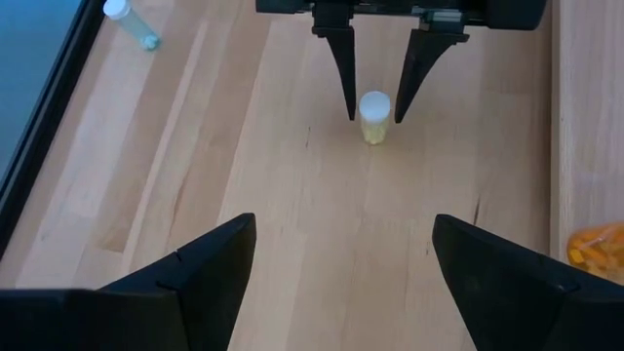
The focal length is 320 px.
Prompt: How far to the side of the end effector does the yellow bottle near (x=597, y=243) lie?
Response: Probably 17.8 cm right.

Prompt: In the robot's wrist image, does the tool tip move up or down to aim at the small bottle near (x=375, y=100)?
Response: I'd say up.

Prompt: Sideways distance, fingertips to the small bottle near (x=375, y=100)?
Response: I'd say 3.9 cm right.

